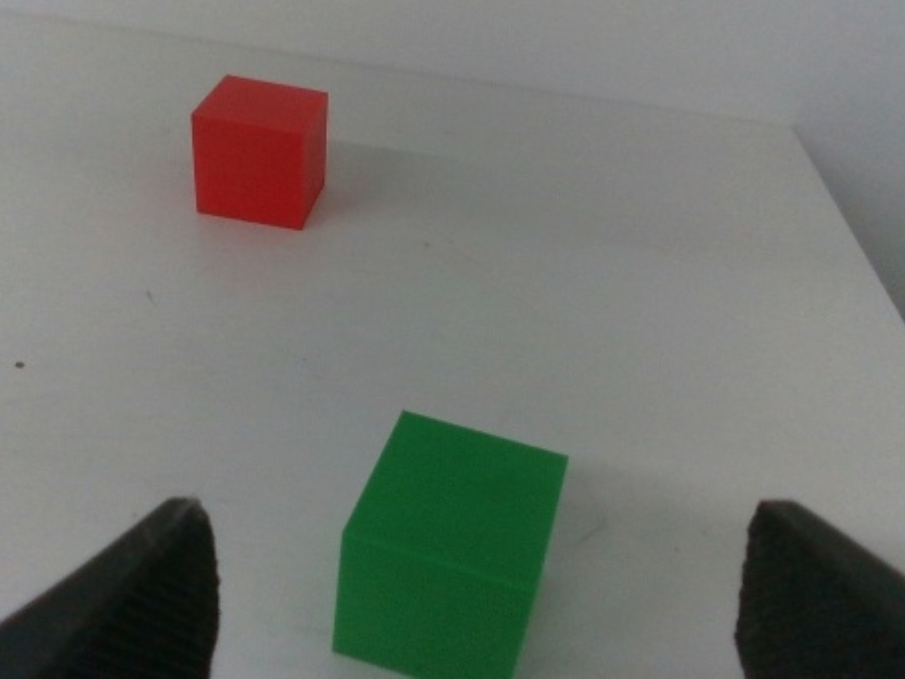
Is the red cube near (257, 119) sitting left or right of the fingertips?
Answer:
Left!
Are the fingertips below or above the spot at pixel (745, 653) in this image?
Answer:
Above.
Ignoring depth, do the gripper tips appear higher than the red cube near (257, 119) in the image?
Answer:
Nope.
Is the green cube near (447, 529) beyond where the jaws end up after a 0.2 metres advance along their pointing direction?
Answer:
Nope.
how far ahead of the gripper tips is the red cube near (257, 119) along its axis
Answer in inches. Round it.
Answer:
Approx. 13 inches.
